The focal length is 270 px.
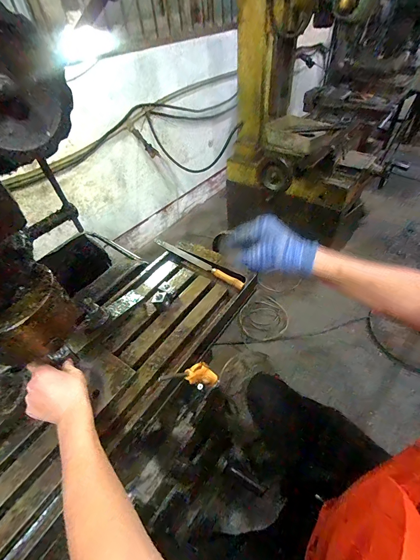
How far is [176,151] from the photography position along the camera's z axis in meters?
2.159

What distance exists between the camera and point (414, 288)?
1.210 ft

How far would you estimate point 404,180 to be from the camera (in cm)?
152.3

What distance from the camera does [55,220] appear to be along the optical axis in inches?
14.25

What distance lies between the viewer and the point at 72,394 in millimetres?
387

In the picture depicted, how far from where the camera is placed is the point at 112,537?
0.250 meters

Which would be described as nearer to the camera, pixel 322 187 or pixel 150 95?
pixel 322 187

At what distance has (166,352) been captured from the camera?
519 mm

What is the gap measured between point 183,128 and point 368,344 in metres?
1.907

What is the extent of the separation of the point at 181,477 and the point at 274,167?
3.619 feet

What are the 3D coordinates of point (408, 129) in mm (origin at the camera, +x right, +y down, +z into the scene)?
(1023, -774, 1412)

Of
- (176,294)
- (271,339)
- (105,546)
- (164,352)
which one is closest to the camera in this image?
(105,546)

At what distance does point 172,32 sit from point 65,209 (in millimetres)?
2103

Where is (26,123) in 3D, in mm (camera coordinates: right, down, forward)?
(-155, -132, 230)

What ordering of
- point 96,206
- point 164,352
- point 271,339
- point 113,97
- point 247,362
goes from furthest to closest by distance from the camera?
1. point 113,97
2. point 96,206
3. point 271,339
4. point 247,362
5. point 164,352

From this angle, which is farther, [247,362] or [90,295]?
[247,362]

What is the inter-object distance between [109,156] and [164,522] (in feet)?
5.736

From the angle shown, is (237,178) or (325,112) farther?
(237,178)

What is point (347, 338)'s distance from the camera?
1445 millimetres

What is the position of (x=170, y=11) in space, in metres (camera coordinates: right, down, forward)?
(-0.244, -1.674, 1.704)

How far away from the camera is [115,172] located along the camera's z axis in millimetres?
1744

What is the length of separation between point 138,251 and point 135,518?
206.0cm

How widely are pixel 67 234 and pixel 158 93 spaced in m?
1.296
